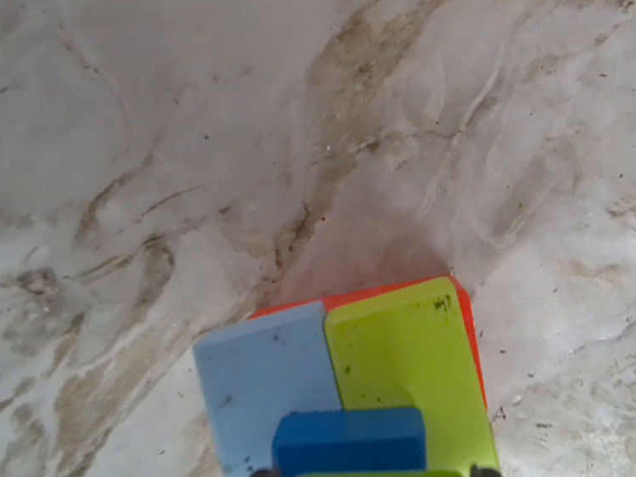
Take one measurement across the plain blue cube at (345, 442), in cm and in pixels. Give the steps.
True size ≈ 3.0 cm
Edge pixels: (273, 448), (424, 436)
Apparent size = √((424 - 273)² + (448 - 436)²) = 151 px
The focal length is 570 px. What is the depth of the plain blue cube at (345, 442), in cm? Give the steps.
Distance = focal length × true size / apparent size = 570 × 3.0 / 151 = 11.3 cm
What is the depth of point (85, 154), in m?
0.168
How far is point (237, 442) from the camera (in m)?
0.124
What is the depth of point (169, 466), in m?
0.169
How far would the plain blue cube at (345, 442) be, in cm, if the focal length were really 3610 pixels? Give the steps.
Distance = focal length × true size / apparent size = 3610 × 3.0 / 151 = 71.7 cm
